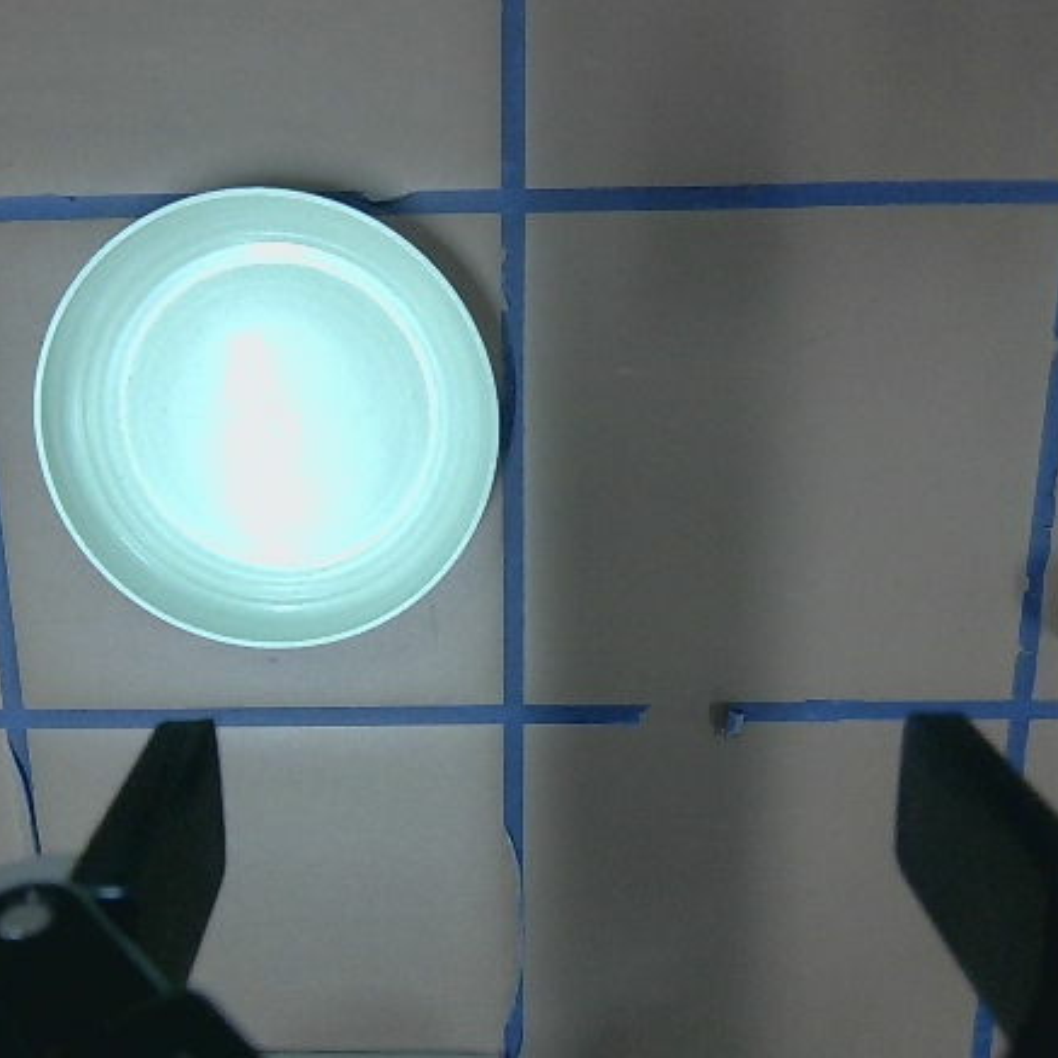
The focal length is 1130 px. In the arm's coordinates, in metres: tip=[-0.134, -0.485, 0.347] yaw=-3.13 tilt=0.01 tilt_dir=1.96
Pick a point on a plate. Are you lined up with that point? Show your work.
Plate: at (267, 417)
Spot straight below the gripper: (519, 394)
Offset right in the picture ≈ -0.109 m
Offset up in the picture ≈ -0.008 m
Picture right, in the arm's axes = (cos(yaw), sin(yaw)) = (cos(-3.13), sin(-3.13)) = (-1.000, -0.012)
Picture up, in the arm's axes = (-sin(yaw), cos(yaw)) = (0.012, -1.000)
Move = offset right * picture right + offset up * picture up = -0.109 * (-1.000, -0.012) + (-0.008) * (0.012, -1.000) = (0.109, 0.009) m
Target = tip + move = (-0.134, -0.485) + (0.109, 0.009) = (-0.025, -0.476) m
Distance to move = sqrt(0.109^2 + 0.009^2) = 0.109 m
Lined up (within 0.02 m)? 0.109 >= 0.02, so no
